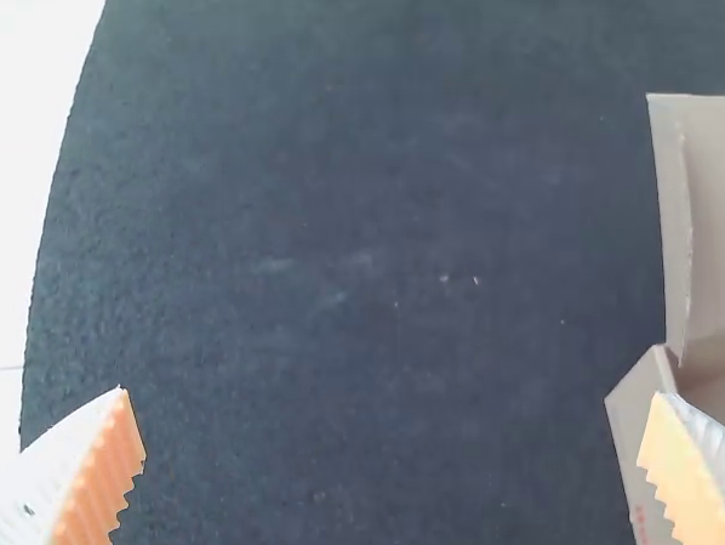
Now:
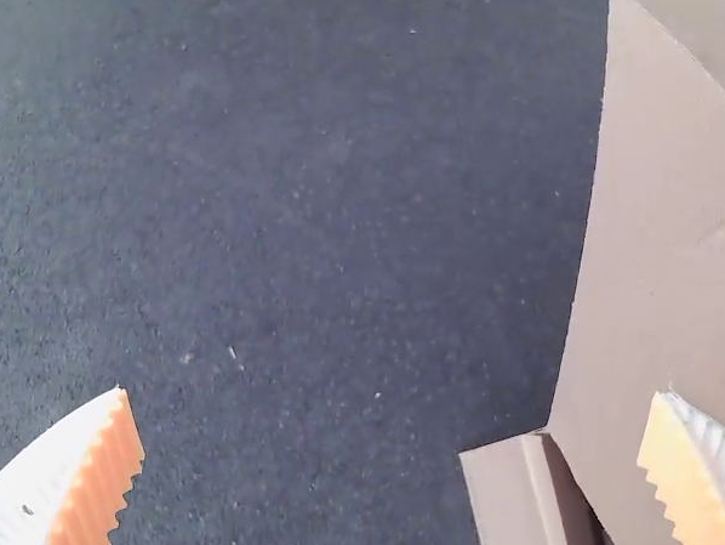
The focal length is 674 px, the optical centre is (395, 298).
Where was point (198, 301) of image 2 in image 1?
[457, 247]
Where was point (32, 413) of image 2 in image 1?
[321, 293]
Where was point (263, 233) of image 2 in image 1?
[503, 216]
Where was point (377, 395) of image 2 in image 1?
[563, 321]
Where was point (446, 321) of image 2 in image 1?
[609, 288]
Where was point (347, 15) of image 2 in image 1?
[561, 98]
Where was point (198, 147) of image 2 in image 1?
[463, 158]
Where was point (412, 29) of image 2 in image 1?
[602, 115]
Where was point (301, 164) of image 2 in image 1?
[529, 182]
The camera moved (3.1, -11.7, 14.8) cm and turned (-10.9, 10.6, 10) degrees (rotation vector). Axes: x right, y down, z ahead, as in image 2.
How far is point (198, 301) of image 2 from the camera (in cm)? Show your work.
Match in image 1: (457, 247)
Lens distortion: too large to triangulate
Depth: about 27.4 cm
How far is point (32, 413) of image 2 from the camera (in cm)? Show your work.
Match in image 1: (321, 293)
Lens distortion: too large to triangulate
Depth: about 24.9 cm
